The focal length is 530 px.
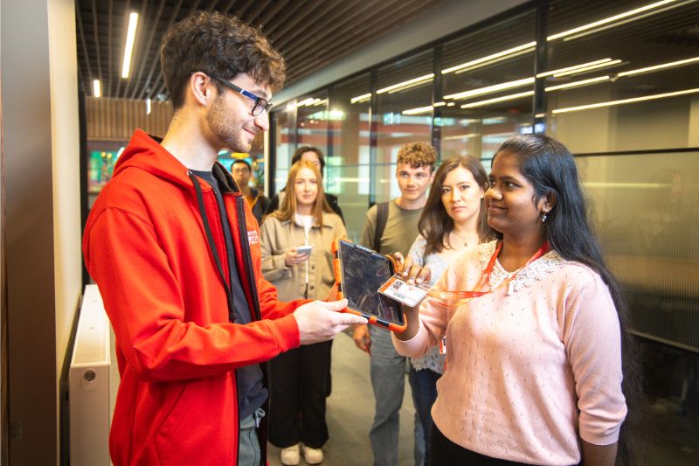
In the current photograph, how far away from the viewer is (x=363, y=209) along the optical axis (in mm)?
7070

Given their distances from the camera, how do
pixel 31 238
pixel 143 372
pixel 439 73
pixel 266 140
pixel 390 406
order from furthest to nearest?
pixel 266 140 → pixel 439 73 → pixel 390 406 → pixel 31 238 → pixel 143 372

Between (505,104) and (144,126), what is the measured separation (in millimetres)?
11793

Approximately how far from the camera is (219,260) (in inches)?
55.1

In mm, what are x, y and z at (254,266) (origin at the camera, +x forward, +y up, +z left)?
(1626, -102, 292)

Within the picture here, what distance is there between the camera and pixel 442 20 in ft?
16.6

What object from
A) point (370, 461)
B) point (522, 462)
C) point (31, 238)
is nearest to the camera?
point (522, 462)

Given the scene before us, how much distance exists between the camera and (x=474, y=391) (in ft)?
5.00

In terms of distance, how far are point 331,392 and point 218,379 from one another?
11.1ft

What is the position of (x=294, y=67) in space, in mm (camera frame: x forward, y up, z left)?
(7871, 2460, 813)

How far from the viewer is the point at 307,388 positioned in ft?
11.2

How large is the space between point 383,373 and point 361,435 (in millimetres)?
1106

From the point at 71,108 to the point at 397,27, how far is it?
11.9 ft

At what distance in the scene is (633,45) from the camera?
10.6 feet

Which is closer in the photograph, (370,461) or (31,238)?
(31,238)

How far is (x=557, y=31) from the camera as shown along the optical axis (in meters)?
3.86

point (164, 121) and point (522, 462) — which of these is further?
point (164, 121)

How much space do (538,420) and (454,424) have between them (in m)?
0.24

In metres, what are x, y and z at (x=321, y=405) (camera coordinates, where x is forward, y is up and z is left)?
(3.44, -1.12, 0.18)

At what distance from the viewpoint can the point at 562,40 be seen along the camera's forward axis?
3.81 metres

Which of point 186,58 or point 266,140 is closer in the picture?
point 186,58

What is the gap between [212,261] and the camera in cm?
139

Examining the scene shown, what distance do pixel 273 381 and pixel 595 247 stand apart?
7.69 ft
